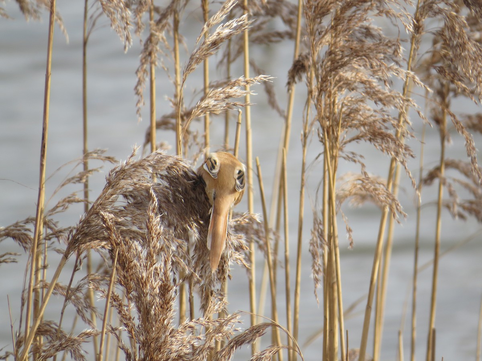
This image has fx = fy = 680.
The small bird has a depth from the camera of 66.8 cm.
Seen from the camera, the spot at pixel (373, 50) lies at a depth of 73.5 cm.
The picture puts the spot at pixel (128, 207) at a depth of 65.8 cm.
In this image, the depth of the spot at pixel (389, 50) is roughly 75.3 cm.
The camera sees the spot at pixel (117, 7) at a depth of 69.0 cm.
